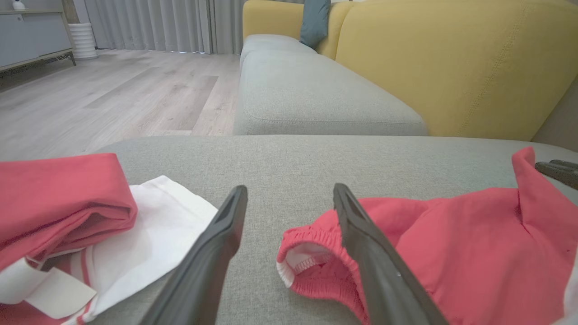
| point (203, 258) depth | 3 inches |
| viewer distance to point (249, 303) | 6 inches |
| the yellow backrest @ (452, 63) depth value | 24 inches |
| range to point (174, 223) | 8 inches |
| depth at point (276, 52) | 49 inches |
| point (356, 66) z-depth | 46 inches |
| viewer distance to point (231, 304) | 6 inches |
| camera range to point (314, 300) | 7 inches |
